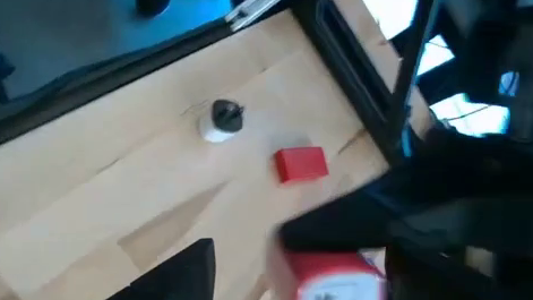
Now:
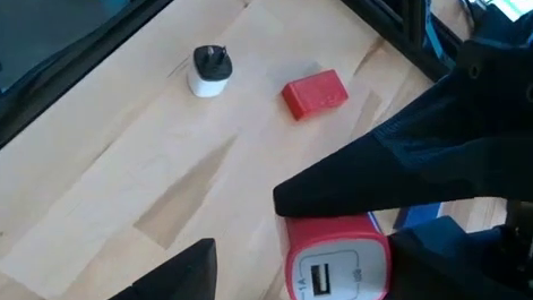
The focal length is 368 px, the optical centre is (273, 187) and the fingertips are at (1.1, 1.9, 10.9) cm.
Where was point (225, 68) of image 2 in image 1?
[236, 123]
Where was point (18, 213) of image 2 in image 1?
[13, 205]
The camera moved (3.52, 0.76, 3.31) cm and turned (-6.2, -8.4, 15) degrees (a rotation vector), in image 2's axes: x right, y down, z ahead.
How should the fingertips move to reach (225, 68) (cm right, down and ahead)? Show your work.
Same point in image 1: (236, 123)
Lens distortion: small
Corrected for the turn = (236, 123) rotated by (6.2, 8.4, -15) degrees = (268, 87)
Disparity in x = 268 - 225 = 43 px
Pixels from centre = 268 - 273 = -5 px
Depth = (focal length * move right - pixels from centre * move ahead) / disparity = (368 * 3.52 - (-5) * 3.31) / 43 = (1295.36 - (-16.55)) / 43 = 1311.91 / 43 = 30.5 cm
Right of the camera = (x - centre x) * depth / focal length = (225 - 273) * 30.5 / 368 = -4.0 cm
Down from the camera = (y - centre y) * depth / focal length = (68 - 187) * 30.5 / 368 = -9.9 cm
From the fingertips = (right, down, depth) - fingertips = (-4.0, -9.9, 30.5) - (1.1, 1.9, 10.9) = (-5.1, -11.8, 19.6) cm
Is that point where the fingertips would close? no
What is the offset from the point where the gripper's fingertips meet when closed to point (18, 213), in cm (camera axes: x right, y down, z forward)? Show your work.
Same point in image 1: (13, 205)
Lens distortion: small
Corrected for the turn = (13, 205) rotated by (6.2, 8.4, -15) degrees = (95, 220)
Disparity in x = 95 - 18 = 77 px
Pixels from centre = 95 - 273 = -178 px
Depth = (focal length * move right - pixels from centre * move ahead) / disparity = (368 * 3.52 - (-178) * 3.31) / 77 = (1295.36 - (-589.18)) / 77 = 1884.54 / 77 = 24.5 cm
Right of the camera ~ -17.2 cm
Down from the camera ~ 1.7 cm
From the fingertips = (right, down, depth) - fingertips = (-17.2, 1.7, 24.5) - (1.1, 1.9, 10.9) = (-18.3, -0.2, 13.6) cm
Is that point where the fingertips would close? no
